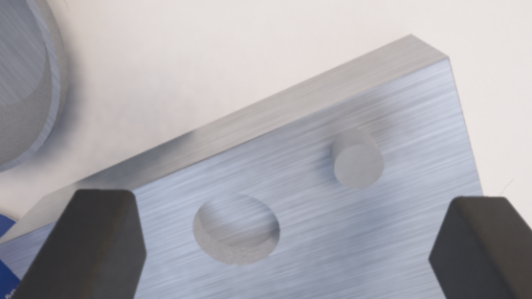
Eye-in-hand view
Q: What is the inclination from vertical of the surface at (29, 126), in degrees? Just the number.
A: 37
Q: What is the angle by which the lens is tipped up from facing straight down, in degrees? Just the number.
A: 25
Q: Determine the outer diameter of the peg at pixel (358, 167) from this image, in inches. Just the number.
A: 0.6
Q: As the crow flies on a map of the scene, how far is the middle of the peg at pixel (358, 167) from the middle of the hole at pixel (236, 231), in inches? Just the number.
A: 2.1
